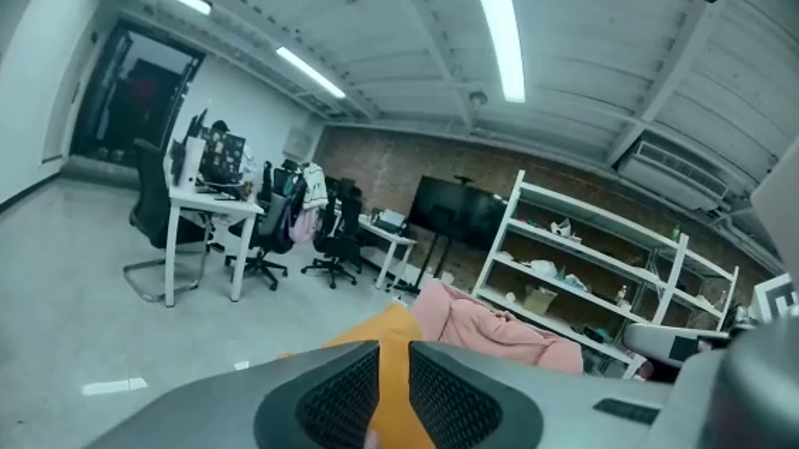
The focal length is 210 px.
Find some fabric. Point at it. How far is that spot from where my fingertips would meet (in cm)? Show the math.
Where the fingertips would meet: pixel (410, 334), depth ≈ 11.0 cm
Fabric: pixel (315, 198), depth ≈ 179.0 cm
Ahead = object depth - fingertip depth = 179.0 - 11.0 = 168.0 cm
Right of the fingertips ≈ -71.1 cm
Down from the fingertips ≈ -39.1 cm
Straight-line distance = sqrt(ahead^2 + right^2 + down^2) = sqrt(168.0^2 + (-71.1)^2 + (-39.1)^2) = 186.6 cm
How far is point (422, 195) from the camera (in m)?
2.921
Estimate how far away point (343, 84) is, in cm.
307.4
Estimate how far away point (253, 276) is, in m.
1.849
